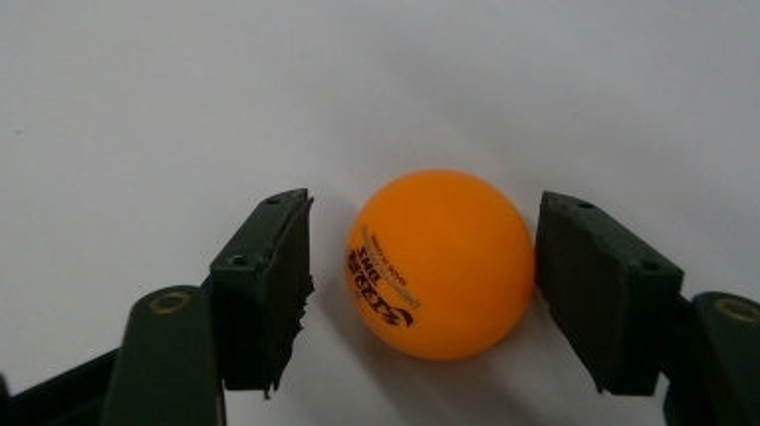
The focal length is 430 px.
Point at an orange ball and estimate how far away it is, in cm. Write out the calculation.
Pixel: (441, 266)
Edges: (346, 265), (534, 265)
Apparent span = 534 - 346 = 188 px
Actual span ≈ 3.6 cm
Depth = focal length · actual span / apparent span = 430 · 3.6 / 188 = 8.2 cm
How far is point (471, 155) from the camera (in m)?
0.12
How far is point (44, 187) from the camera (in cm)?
12.8
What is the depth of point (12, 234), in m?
0.12
